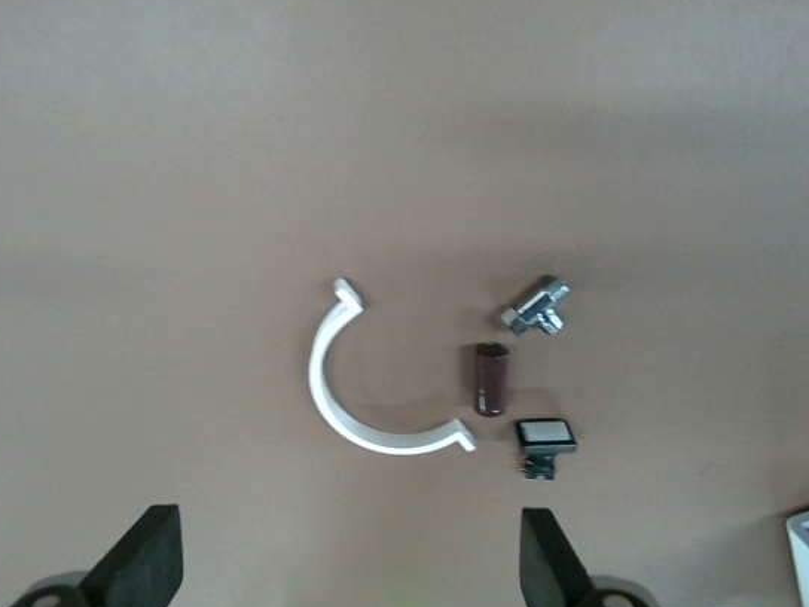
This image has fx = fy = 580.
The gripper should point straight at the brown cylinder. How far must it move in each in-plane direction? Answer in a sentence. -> Before approaching the brown cylinder, the arm must first move 99 millimetres right and 5 millimetres up.
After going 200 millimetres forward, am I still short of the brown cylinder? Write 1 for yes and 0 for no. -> 1
